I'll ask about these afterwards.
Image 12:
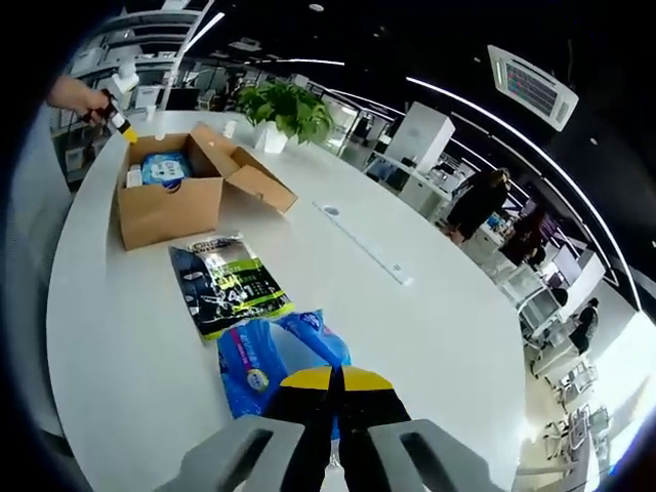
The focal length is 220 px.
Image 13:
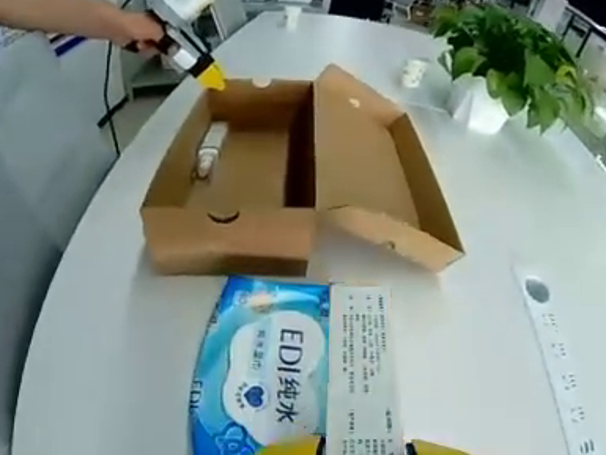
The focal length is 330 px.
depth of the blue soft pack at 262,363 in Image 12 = 11.7 cm
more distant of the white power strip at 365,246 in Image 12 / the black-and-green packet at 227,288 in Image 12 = the white power strip
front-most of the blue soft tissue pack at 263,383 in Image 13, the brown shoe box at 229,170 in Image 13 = the blue soft tissue pack
